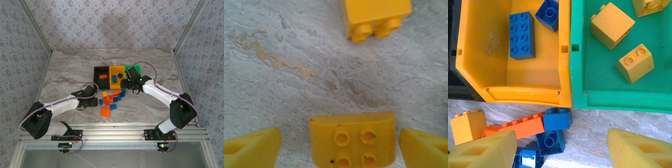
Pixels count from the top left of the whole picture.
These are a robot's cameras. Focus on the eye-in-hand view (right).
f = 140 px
Question: Which way must you shift to be aligned with the yellow container at (515, 91): left or right?
Answer: Left.

Question: How far should I advance the hand so its fingertips are level with the orange brick at (518, 127)?
Answer: 2.6 in.

Question: Q: lateral offset of the orange brick at (518, 127) from the end effector's fingertips.
Answer: 2.2 in left.

